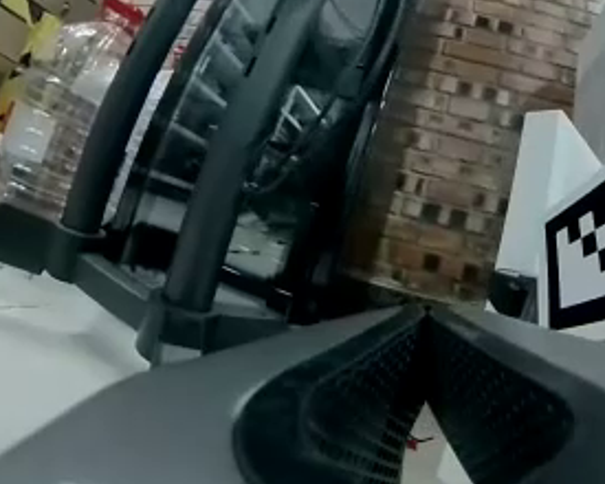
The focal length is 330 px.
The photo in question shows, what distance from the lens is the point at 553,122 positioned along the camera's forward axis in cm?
21.2

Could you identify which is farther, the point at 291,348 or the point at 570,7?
the point at 570,7

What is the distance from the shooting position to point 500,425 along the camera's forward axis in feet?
0.246

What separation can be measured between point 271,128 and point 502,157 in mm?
663

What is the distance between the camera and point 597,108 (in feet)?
1.364

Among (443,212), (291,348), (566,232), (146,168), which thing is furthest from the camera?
(443,212)

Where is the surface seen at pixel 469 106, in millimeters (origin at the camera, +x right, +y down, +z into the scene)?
(426, -347, 736)

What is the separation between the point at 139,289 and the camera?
0.371m

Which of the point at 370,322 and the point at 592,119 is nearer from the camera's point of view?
the point at 370,322

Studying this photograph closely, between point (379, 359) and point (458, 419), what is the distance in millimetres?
36

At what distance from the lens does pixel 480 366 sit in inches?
3.16

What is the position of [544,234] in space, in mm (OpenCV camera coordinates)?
(111, 2, 129)

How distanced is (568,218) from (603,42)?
2.110 ft

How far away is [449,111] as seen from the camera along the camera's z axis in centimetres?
75.6

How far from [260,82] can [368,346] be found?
0.947 ft

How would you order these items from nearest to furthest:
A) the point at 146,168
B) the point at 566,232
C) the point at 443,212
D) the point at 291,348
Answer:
the point at 291,348
the point at 566,232
the point at 146,168
the point at 443,212

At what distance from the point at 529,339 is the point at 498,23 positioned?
1.014 m

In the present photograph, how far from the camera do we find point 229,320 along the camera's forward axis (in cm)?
35.4

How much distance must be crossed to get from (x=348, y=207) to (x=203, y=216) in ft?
0.607

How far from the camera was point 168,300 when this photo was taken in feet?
1.097

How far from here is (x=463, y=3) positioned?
724mm

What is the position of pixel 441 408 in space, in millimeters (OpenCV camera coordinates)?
(42, 58, 105)

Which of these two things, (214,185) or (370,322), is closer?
(370,322)
